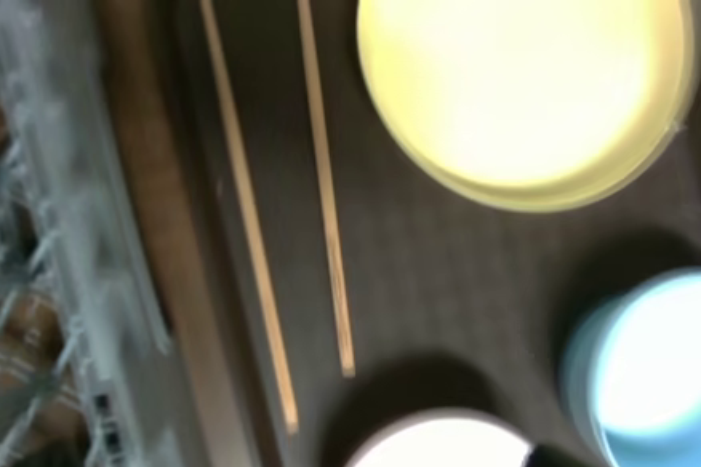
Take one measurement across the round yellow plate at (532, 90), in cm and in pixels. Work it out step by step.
Actual span ≈ 17.6 cm
Edge pixels: (376, 105), (687, 105)
Apparent span = 687 − 376 = 311 px
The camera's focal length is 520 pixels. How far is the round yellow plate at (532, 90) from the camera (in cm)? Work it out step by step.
Distance = focal length × actual span ÷ apparent span = 520 × 17.6 ÷ 311 = 29.4 cm
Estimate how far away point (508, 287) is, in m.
0.292
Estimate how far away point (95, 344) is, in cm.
18.0
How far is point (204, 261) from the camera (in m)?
0.279
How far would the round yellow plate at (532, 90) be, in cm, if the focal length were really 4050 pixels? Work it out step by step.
Distance = focal length × actual span ÷ apparent span = 4050 × 17.6 ÷ 311 = 229.2 cm
